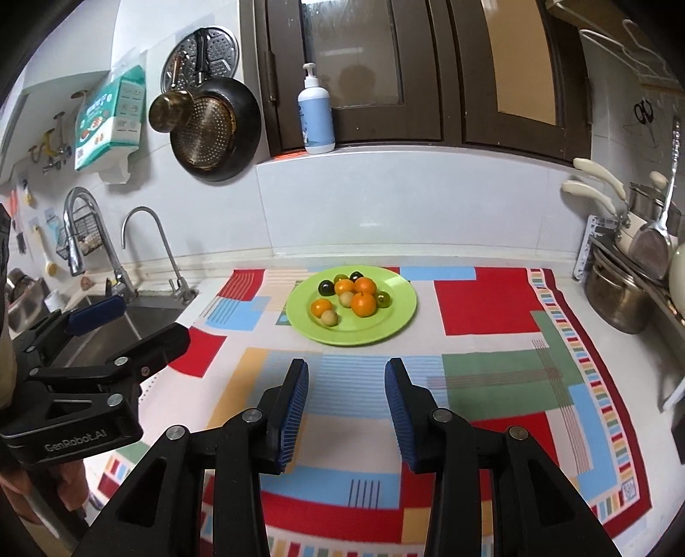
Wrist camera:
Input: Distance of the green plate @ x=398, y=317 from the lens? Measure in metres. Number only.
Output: 0.400
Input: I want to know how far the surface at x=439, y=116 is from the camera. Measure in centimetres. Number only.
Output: 41.1
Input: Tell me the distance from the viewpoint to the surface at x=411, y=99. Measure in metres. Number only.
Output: 0.401
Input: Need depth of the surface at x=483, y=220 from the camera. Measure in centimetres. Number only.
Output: 45.7
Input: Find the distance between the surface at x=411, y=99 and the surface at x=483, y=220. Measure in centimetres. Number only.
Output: 28.2
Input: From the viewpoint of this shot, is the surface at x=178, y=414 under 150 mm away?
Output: Nope
